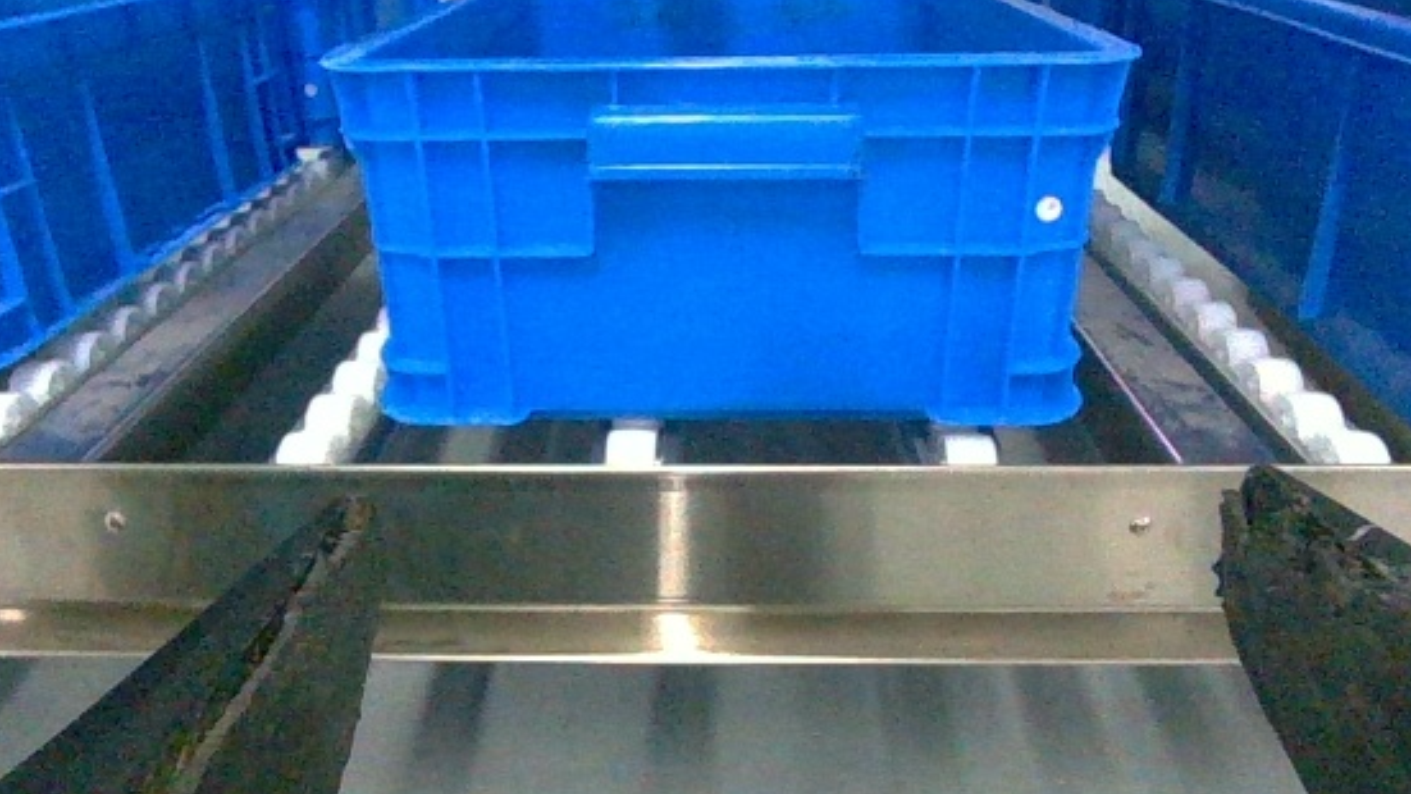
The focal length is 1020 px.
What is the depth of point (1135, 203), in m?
0.765
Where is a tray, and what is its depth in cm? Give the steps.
Location: (725, 188)
Edges: (364, 174), (1092, 174)
Size in pixels = 1092 - 364 = 728 px
Physical size: about 29.0 cm
Distance from the camera = focal length * physical size / size in pixels = 1020 * 29.0 / 728 = 40.6 cm
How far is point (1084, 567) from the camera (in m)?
0.401
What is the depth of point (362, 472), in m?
0.400
